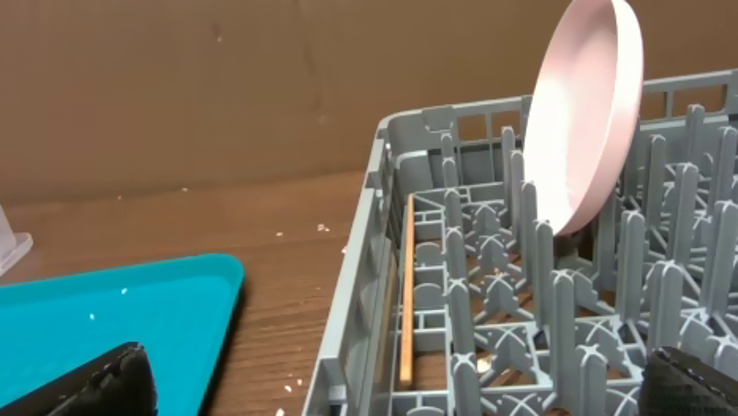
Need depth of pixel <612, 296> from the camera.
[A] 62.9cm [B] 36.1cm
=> B
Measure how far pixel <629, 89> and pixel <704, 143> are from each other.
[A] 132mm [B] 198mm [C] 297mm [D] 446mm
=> B
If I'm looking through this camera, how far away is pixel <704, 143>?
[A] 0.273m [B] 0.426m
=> B
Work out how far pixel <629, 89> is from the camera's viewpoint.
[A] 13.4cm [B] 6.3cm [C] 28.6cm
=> C
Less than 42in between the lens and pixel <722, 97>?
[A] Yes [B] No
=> A
